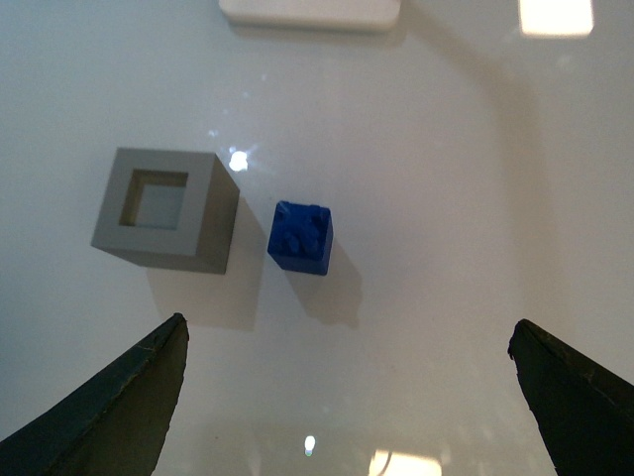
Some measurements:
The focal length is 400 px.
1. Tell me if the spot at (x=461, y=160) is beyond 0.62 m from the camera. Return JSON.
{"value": false}
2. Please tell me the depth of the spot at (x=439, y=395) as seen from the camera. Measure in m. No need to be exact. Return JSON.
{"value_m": 0.29}
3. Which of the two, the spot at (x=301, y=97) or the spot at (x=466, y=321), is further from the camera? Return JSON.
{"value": "spot at (x=301, y=97)"}
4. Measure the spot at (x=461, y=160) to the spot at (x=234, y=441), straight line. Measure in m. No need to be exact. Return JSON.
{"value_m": 0.30}
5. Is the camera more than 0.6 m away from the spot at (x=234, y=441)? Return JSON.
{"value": false}
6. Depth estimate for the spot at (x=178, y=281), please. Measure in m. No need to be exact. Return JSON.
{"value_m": 0.32}
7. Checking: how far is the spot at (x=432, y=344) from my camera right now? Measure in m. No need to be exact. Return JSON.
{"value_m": 0.30}
